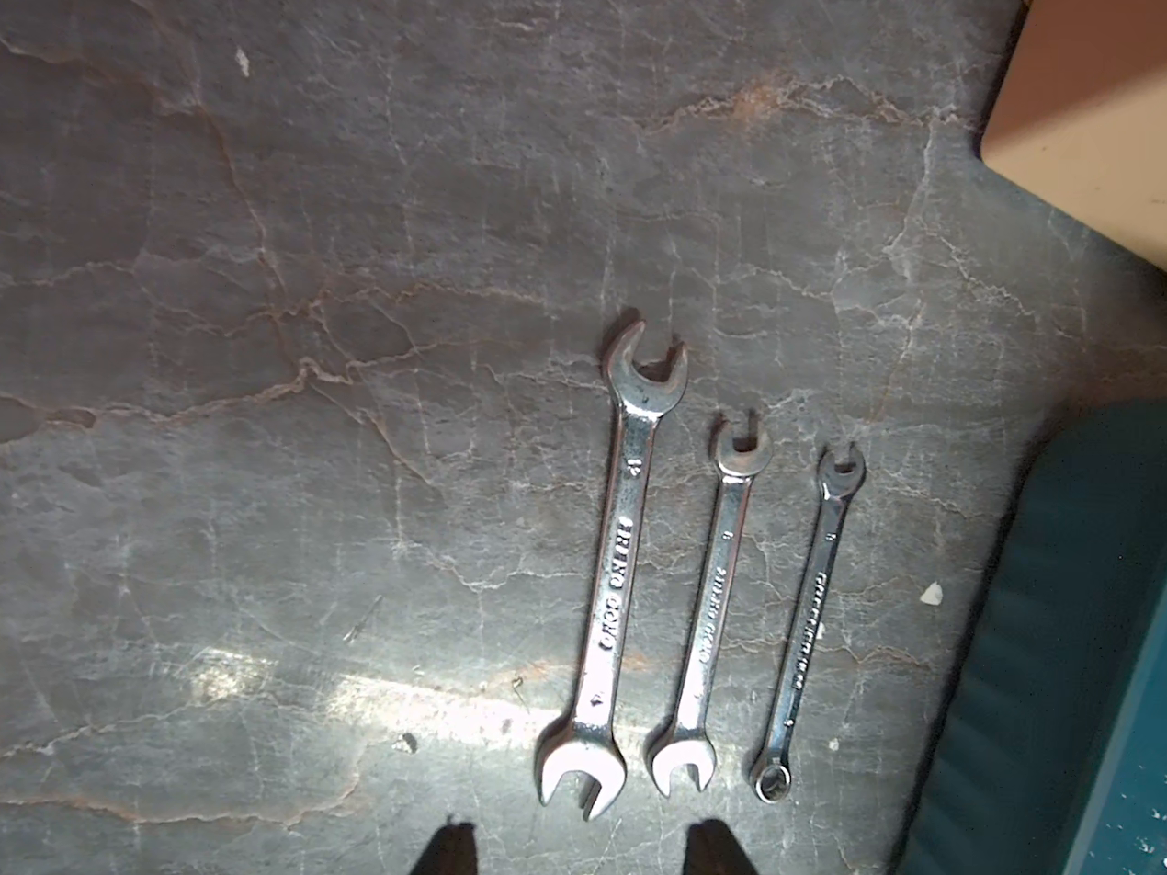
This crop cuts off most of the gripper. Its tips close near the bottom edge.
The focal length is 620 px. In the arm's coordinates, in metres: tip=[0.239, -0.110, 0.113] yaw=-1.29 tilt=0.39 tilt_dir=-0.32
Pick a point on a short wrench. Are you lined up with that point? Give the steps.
Short wrench: pixel (682, 744)
Going straight down, the gripper lands at: (508, 619)
Offset right in the image ~ 0.058 m
Offset up in the image ~ -0.045 m
Image right, in the arm's axes = (cos(yaw), sin(yaw)) = (cos(-1.29), sin(-1.29)) = (0.277, -0.961)
Image up, in the arm's axes = (-sin(yaw), cos(yaw)) = (0.961, 0.277)
Move = offset right * image right + offset up * image up = 0.058 * (0.277, -0.961) + (-0.045) * (0.961, 0.277) = (-0.027, -0.068) m
Target = tip + move = (0.239, -0.110) + (-0.027, -0.068) = (0.212, -0.178) m
Length of the move = sqrt((-0.027)**2 + (-0.068)**2) = 0.073 m
Lined up (within 0.02 m)? 0.073 >= 0.02, so no
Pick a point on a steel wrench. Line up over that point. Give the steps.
Steel wrench: pixel (841, 472)
Going straight down, the gripper lands at: (508, 619)
Offset right in the image ~ 0.114 m
Offset up in the image ~ 0.040 m
Image right, in the arm's axes = (cos(yaw), sin(yaw)) = (cos(-1.29), sin(-1.29)) = (0.277, -0.961)
Image up, in the arm's axes = (-sin(yaw), cos(yaw)) = (0.961, 0.277)
Move = offset right * image right + offset up * image up = 0.114 * (0.277, -0.961) + 0.040 * (0.961, 0.277) = (0.070, -0.098) m
Target = tip + move = (0.239, -0.110) + (0.070, -0.098) = (0.309, -0.208) m
Length of the move = sqrt(0.070**2 + (-0.098)**2) = 0.120 m
Lined up before the move (within 0.02 m)? 0.120 >= 0.02, so no
